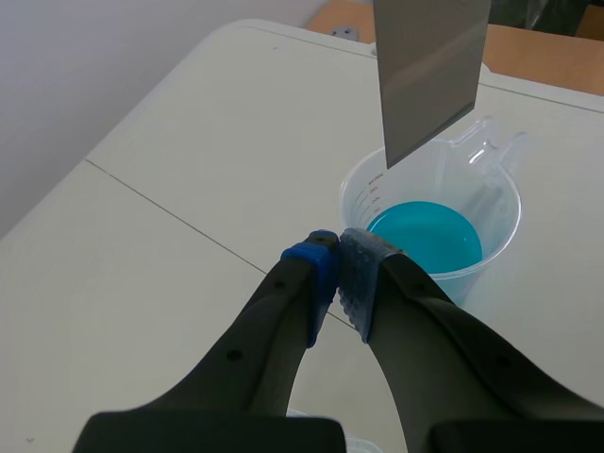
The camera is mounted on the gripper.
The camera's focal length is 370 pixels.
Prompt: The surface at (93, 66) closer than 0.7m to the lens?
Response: yes

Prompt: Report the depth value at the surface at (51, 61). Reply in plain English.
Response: It's roughly 0.482m from the lens.

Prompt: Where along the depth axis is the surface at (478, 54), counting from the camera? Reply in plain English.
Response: Roughly 0.127m from the viewpoint.

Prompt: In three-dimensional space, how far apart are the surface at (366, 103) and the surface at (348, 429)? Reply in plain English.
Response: About 0.290m, straight-line.

